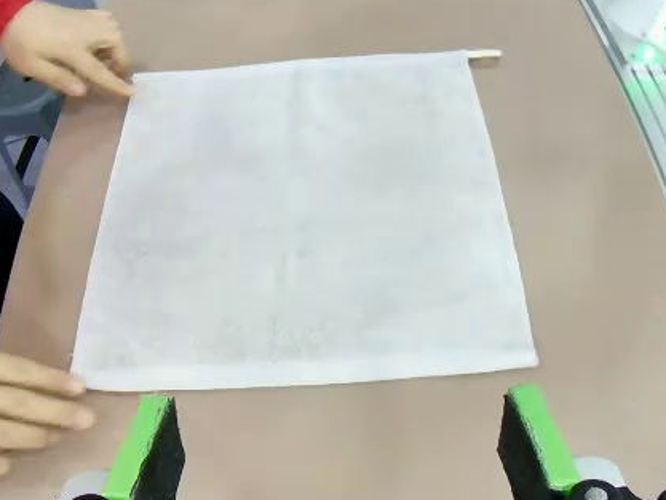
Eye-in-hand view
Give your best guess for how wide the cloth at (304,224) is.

34.9 cm

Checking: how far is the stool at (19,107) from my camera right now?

122.3 cm

